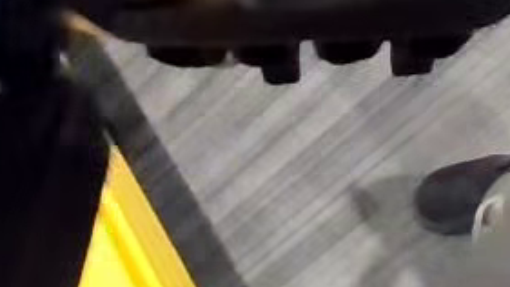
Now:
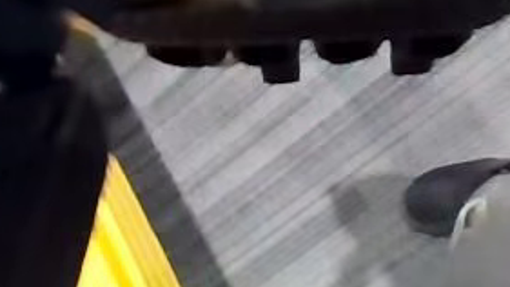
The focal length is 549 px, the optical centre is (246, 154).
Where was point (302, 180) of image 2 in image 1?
[314, 184]
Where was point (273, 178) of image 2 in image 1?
[285, 184]
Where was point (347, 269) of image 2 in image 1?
[363, 271]
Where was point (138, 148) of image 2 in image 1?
[155, 160]
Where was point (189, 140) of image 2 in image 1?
[204, 151]
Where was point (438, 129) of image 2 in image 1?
[445, 129]
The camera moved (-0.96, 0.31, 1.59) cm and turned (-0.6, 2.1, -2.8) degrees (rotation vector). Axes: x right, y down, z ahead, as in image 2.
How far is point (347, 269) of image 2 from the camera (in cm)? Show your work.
In image 1: (363, 271)
Lens distortion: small
Corrected for the turn = (363, 271) rotated by (0.6, -2.1, 2.8) degrees = (336, 269)
Shift in x = 336 − 347 = -11 px
Pixels from centre = 336 − 246 = 90 px
Depth = (focal length × move right − pixels from centre × move ahead) / shift = (549 × (-0.96) − 90 × 1.59) / (-11) = (-527.04 − 143.1) / (-11) = -670.14 / (-11) = 60.9 cm
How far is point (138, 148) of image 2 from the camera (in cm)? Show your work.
In image 1: (155, 160)
Lens distortion: small
Corrected for the turn = (155, 160) rotated by (0.6, -2.1, 2.8) degrees = (134, 149)
Shift in x = 134 − 138 = -4 px, too small to triangulate
Estimated depth ≈ 71.0 cm
